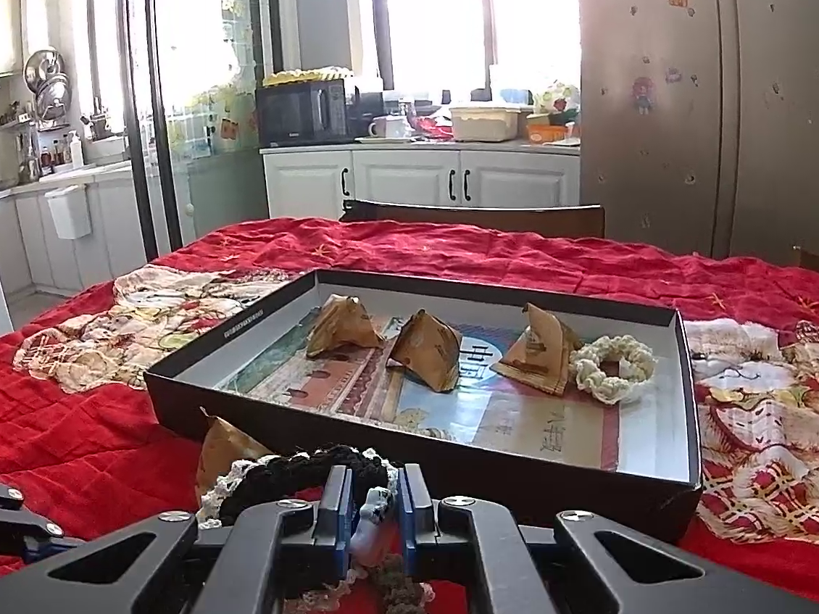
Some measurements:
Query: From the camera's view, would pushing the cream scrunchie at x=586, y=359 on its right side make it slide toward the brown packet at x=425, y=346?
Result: Yes
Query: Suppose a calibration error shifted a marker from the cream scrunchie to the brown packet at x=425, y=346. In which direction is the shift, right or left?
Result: Left
